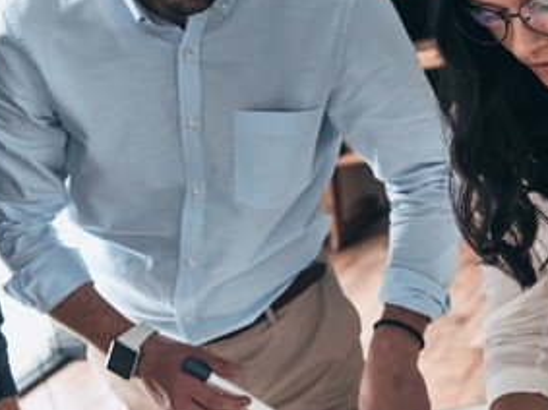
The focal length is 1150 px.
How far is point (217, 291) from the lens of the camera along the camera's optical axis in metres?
1.75

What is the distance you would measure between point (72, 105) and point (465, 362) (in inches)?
88.3

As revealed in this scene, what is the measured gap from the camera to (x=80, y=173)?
5.71 ft

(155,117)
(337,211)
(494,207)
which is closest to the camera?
(494,207)

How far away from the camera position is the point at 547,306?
145 centimetres

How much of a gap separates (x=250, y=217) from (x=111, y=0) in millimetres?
378

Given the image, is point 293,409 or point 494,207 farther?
point 293,409

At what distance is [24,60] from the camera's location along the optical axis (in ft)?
5.59

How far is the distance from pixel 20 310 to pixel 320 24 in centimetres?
286

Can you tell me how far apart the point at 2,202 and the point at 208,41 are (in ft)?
1.29

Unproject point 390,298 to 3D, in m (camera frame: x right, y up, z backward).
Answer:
(0.16, -0.13, -1.62)

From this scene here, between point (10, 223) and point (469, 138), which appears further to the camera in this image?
point (10, 223)

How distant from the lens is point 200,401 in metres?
1.54

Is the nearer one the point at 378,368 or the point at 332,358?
the point at 378,368

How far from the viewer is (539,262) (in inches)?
57.1

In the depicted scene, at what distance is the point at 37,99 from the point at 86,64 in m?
0.09

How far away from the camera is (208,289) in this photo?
1738mm

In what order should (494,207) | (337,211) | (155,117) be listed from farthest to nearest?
(337,211) > (155,117) > (494,207)

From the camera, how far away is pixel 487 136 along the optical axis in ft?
4.65

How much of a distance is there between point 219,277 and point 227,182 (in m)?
0.15

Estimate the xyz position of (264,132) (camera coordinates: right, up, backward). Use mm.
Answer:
(-14, 106, -1687)

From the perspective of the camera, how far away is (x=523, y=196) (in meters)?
1.41

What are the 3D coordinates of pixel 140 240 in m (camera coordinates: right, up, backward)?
(-0.20, -0.05, -1.74)
